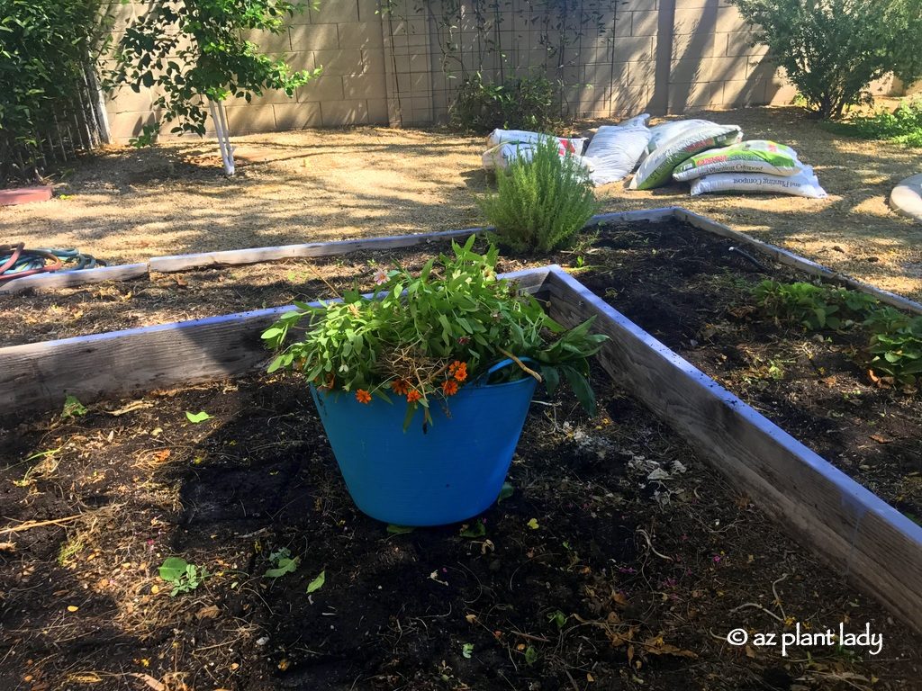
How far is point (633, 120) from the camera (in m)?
7.012
